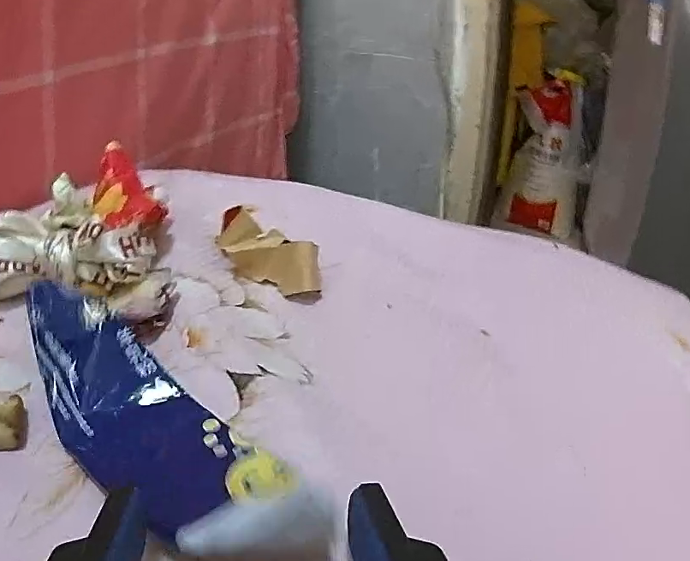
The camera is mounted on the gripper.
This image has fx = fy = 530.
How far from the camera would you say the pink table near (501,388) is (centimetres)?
19.5
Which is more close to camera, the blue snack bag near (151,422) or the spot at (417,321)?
blue snack bag near (151,422)
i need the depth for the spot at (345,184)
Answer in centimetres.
79.1
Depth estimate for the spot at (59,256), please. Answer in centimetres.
21.4
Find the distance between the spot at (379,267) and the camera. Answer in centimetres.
27.8
